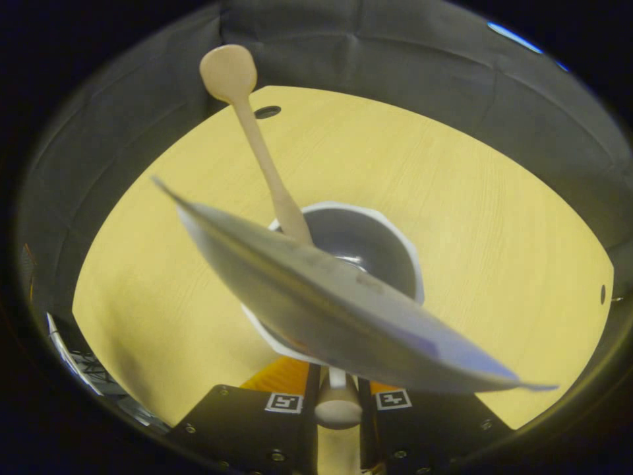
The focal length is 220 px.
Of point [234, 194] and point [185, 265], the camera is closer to point [185, 265].
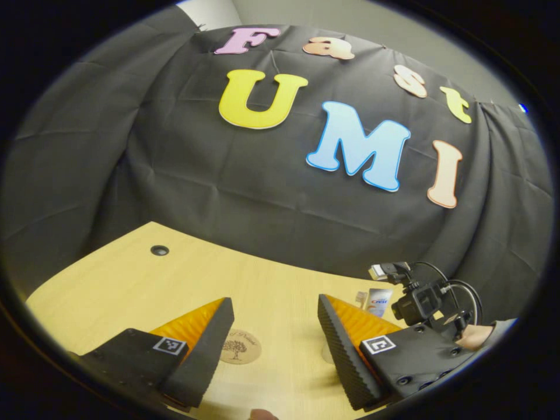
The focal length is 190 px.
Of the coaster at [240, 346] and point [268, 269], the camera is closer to the coaster at [240, 346].
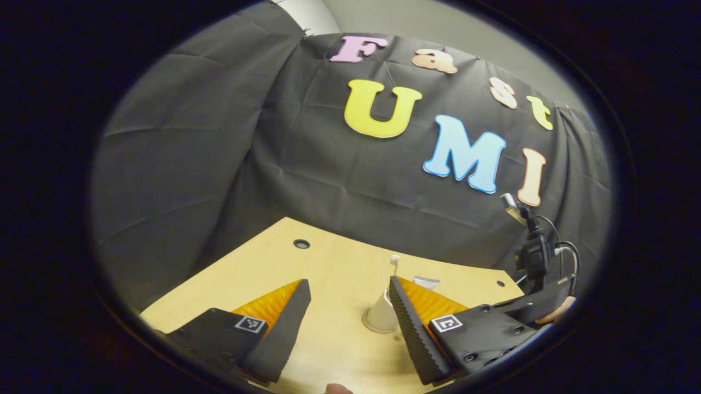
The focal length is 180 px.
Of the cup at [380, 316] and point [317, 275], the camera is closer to the cup at [380, 316].
